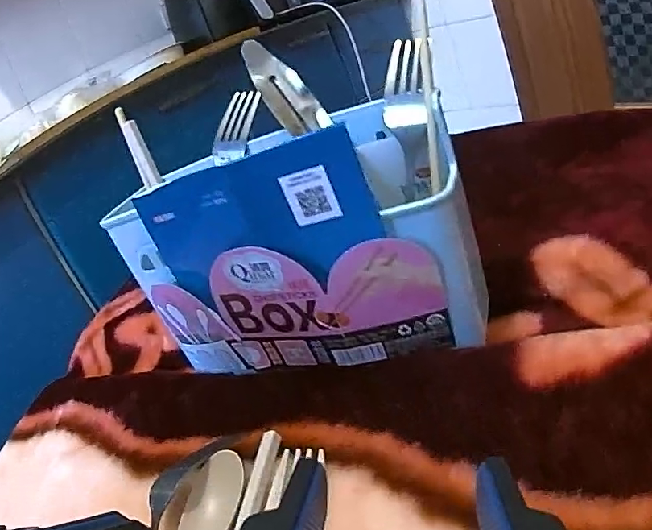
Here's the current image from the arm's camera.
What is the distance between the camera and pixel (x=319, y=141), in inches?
7.4 inches.
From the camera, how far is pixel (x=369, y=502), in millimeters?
That's 170 millimeters.
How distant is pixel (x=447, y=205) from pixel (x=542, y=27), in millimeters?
Close to 1313 millimeters.
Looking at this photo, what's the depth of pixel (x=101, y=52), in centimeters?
Pixel (x=101, y=52) sits about 122.8 centimeters away.
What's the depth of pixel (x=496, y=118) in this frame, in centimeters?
Looks like 148.7 centimeters.
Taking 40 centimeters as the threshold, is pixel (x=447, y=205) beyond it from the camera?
No
